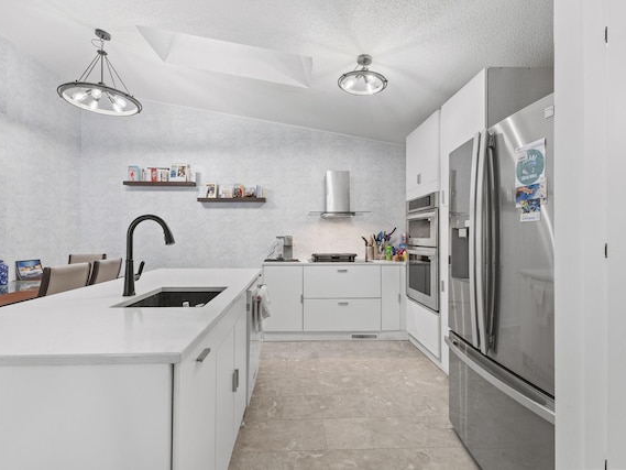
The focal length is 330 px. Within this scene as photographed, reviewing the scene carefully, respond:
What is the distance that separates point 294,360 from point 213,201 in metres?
2.27

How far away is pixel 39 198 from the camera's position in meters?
3.56

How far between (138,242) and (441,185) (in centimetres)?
371

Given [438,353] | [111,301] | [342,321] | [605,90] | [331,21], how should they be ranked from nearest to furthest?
[605,90] → [111,301] → [331,21] → [438,353] → [342,321]

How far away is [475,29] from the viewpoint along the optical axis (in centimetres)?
199

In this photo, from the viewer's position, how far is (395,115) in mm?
3468

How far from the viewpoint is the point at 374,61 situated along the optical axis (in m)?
2.52

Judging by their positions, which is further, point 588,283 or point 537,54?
point 537,54

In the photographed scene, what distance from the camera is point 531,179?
1260mm

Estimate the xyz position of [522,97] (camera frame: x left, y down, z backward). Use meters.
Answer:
(-1.21, -0.80, -1.96)

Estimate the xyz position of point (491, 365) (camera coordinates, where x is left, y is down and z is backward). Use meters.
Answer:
(-0.78, 0.57, -1.47)

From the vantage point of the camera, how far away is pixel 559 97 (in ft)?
3.41

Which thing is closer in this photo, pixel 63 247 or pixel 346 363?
pixel 346 363

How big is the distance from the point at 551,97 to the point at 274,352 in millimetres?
3007

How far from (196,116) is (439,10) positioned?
3359 millimetres

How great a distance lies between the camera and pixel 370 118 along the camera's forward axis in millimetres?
3681

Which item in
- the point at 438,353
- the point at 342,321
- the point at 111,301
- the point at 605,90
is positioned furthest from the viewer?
the point at 342,321

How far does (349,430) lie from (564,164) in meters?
1.78

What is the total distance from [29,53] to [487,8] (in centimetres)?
430

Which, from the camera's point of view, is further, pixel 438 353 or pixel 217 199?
pixel 217 199

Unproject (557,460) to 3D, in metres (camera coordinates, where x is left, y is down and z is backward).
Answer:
(-0.76, 0.70, -1.05)

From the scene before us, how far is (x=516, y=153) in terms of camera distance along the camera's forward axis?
1.36m

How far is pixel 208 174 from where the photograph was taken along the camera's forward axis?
170 inches
